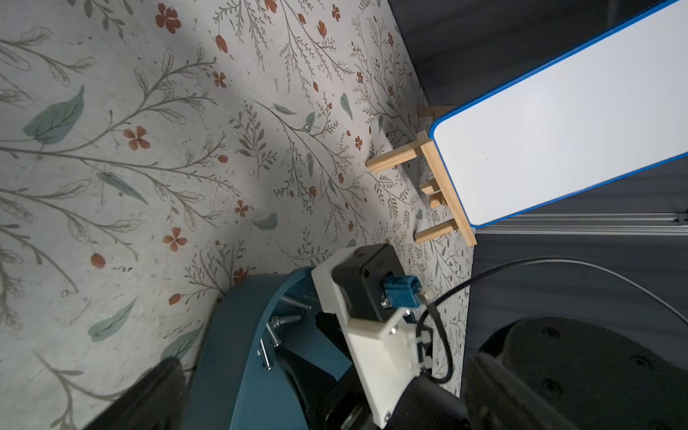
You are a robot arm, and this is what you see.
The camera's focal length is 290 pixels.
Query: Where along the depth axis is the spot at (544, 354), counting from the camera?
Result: 0.121 m
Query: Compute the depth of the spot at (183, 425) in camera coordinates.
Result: 0.175 m
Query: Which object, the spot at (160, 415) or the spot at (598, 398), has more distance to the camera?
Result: the spot at (598, 398)
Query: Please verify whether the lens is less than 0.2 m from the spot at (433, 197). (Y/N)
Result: N
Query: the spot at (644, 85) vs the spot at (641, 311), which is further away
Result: the spot at (641, 311)
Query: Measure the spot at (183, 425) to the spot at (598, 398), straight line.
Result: 0.205 m
